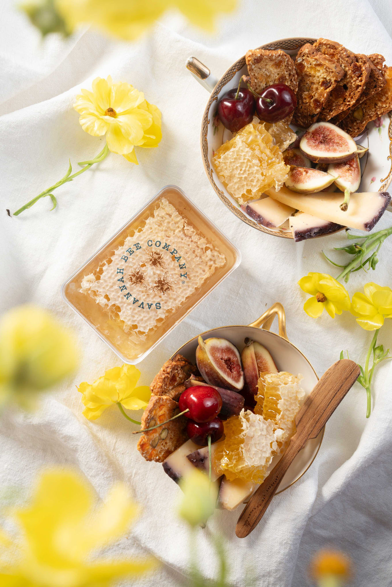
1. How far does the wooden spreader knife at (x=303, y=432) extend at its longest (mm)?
It comes to about 136 mm.
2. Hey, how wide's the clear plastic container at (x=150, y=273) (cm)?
That'd be about 7.6 cm.
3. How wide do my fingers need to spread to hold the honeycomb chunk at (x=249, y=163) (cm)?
Maybe 5.0 cm.
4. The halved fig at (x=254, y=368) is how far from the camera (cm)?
Maybe 36.9 cm.
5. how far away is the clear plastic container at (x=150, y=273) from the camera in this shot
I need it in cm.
It's 38.8 cm away.
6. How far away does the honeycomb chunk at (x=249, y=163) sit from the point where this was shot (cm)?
It's about 35.4 cm away.
